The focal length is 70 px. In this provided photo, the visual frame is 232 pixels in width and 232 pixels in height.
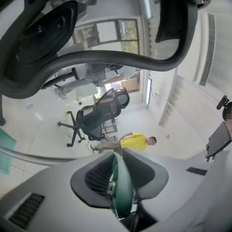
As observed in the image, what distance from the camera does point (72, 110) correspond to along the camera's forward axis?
6.955ft

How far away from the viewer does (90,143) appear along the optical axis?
9.471ft

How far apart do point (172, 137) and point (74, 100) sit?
5.299 meters

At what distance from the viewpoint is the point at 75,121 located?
6.014 ft

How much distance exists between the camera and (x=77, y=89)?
8.536 ft

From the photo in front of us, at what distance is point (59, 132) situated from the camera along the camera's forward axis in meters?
1.364

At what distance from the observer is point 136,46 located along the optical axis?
3.396 metres

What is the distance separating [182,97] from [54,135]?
431.8 centimetres

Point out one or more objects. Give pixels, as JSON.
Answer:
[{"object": "rod", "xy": [36, 157]}]

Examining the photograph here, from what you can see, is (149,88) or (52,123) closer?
(52,123)

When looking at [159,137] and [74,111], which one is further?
[159,137]

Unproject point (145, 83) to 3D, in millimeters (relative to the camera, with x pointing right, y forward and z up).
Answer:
(2068, 4745, 2366)

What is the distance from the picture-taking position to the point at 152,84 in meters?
4.309

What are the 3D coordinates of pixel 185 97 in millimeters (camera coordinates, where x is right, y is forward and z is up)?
(2798, 2174, 732)

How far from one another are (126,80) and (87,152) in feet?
16.555

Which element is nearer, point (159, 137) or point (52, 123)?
point (52, 123)

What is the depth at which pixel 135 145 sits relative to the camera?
2.563m

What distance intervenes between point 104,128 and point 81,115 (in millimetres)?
3096
